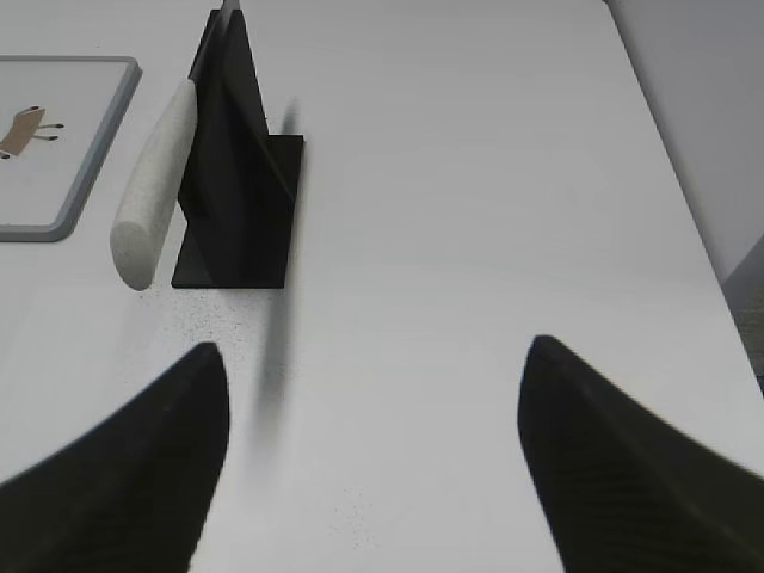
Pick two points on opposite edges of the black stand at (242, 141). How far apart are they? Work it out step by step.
True size ≈ 17.2 cm
Endpoints: (229, 287), (251, 57)
Apparent size = sqrt((251 - 229)^2 + (287 - 57)^2) = 231 px
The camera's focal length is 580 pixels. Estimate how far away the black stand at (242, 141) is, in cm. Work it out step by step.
Depth = focal length * true size / apparent size = 580 * 17.2 / 231 = 43.2 cm
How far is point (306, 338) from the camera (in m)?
0.39
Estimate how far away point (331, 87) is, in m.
0.55
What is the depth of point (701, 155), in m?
0.46
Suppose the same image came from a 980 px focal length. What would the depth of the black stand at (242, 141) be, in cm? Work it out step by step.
Depth = focal length * true size / apparent size = 980 * 17.2 / 231 = 73.0 cm
